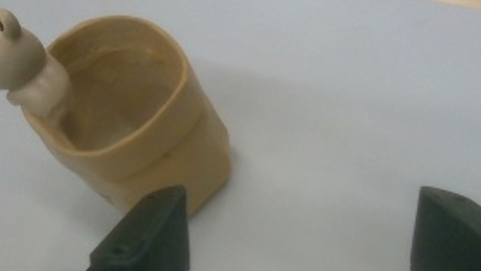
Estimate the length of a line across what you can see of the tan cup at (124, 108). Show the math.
Real span ≈ 9.6 cm
Opposite edges: (56, 40), (211, 195)
Span in the image = √((211 − 56)² + (195 − 40)²) = 219 px
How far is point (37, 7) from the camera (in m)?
0.318
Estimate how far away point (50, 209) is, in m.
0.217
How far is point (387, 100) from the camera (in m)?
0.217
